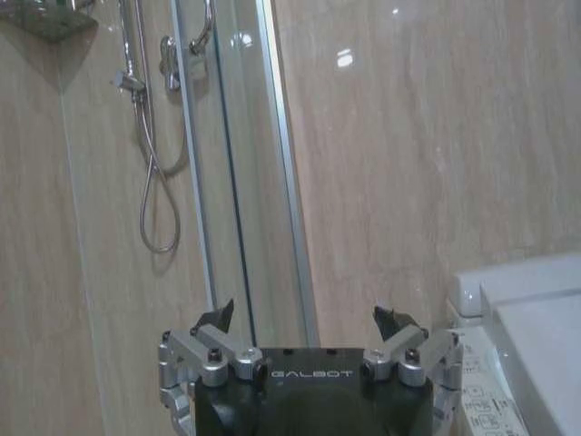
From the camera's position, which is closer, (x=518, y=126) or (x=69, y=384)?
(x=518, y=126)

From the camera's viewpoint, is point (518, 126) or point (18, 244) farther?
point (18, 244)

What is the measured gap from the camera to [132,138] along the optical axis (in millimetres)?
1021

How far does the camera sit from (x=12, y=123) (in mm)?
942

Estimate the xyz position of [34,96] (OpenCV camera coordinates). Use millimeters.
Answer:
(-892, -318, 1008)

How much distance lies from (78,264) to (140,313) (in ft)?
0.924

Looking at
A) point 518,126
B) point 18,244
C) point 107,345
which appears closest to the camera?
point 518,126

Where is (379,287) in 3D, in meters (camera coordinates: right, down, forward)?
(0.238, 0.140, 0.826)

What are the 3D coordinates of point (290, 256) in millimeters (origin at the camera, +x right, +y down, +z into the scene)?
(-13, 76, 846)

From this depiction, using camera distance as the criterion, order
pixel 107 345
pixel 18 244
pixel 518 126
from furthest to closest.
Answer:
pixel 107 345 → pixel 18 244 → pixel 518 126

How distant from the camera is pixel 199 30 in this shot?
1.769ft

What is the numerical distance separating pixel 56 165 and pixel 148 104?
0.392 meters

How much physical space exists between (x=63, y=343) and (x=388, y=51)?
126.8 centimetres

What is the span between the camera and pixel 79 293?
1.067 metres

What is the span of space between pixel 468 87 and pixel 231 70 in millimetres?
630

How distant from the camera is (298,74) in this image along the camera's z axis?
0.929 m

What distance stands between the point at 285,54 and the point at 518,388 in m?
0.855

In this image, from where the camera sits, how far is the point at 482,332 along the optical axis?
56.9 centimetres

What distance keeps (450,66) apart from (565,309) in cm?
54.9

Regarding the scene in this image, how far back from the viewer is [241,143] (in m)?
0.583

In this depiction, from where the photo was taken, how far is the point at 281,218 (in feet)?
2.747

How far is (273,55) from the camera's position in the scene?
2.976ft

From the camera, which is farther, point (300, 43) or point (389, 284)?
point (300, 43)
